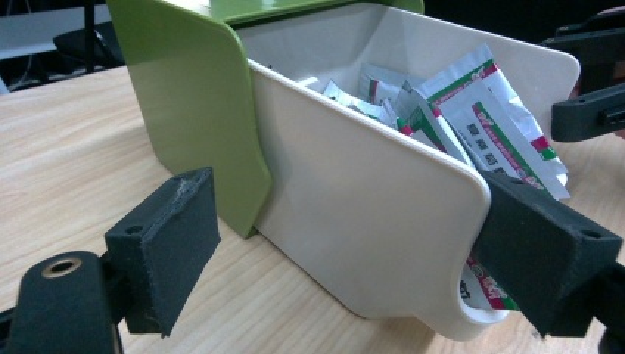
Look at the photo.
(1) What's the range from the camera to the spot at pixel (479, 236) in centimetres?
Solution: 8.4 centimetres
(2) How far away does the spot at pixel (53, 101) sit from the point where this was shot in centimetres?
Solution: 32.9 centimetres
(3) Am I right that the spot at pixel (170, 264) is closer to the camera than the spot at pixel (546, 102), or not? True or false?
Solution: True
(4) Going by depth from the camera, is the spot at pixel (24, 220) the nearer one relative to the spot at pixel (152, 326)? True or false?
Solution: False
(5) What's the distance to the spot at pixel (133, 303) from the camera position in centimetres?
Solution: 7.2 centimetres
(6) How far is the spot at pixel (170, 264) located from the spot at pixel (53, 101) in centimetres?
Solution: 35.9 centimetres
